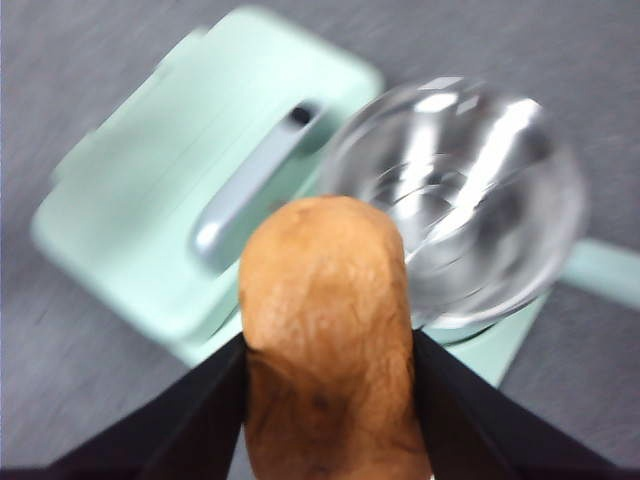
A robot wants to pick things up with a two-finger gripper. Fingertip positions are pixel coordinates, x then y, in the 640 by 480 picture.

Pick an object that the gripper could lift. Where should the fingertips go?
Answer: [[224, 172], [300, 216]]

